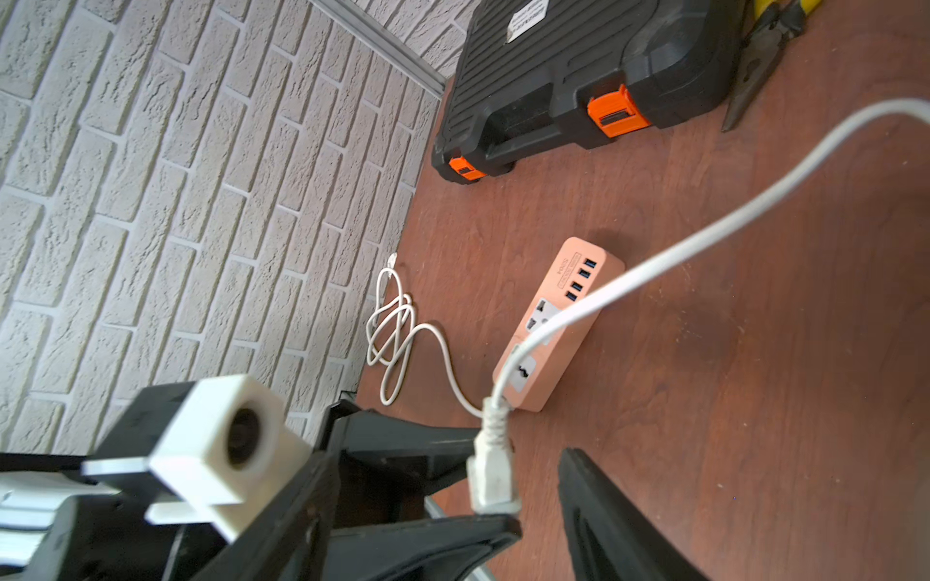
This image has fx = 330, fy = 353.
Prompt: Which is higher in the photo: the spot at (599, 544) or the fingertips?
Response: the fingertips

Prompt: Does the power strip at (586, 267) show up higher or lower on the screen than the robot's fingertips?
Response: higher

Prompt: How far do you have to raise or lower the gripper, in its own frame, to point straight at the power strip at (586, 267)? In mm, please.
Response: down 27 millimetres

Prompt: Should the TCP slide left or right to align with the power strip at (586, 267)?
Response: right

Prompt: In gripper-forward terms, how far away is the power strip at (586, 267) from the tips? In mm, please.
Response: ~206 millimetres

